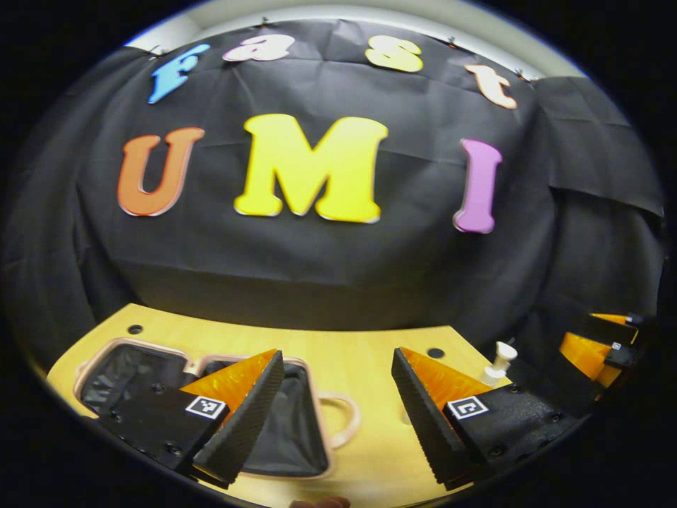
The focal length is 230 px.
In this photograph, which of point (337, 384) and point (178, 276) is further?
point (178, 276)

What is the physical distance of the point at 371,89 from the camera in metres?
0.449

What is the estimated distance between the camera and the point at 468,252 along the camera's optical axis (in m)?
0.555

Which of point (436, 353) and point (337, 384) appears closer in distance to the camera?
point (337, 384)

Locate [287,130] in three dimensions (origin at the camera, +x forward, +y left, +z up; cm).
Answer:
(45.5, 12.6, 33.9)

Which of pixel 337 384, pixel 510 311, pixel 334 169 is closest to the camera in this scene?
pixel 337 384

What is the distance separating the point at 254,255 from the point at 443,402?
509 millimetres

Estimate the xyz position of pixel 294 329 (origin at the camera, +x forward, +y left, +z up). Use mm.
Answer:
(570, 121, -235)

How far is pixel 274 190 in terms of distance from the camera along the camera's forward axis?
0.483 m

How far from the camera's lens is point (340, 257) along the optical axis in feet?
1.731

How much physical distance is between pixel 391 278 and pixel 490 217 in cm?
36.4

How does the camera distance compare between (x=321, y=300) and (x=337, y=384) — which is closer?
(x=337, y=384)

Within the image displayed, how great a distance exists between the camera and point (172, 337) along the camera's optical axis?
41.7cm

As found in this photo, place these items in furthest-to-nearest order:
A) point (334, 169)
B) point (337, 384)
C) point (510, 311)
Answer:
point (510, 311) → point (334, 169) → point (337, 384)

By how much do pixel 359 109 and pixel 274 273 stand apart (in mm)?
523

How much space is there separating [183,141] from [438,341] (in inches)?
38.05

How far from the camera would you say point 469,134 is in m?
0.485

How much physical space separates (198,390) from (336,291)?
481 millimetres

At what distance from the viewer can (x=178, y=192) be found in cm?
45.9

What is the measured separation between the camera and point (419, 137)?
1.587 feet

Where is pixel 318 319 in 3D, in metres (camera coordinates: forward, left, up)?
(0.565, 0.054, -0.196)

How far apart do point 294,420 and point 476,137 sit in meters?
0.876

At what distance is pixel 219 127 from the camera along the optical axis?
43.6 centimetres
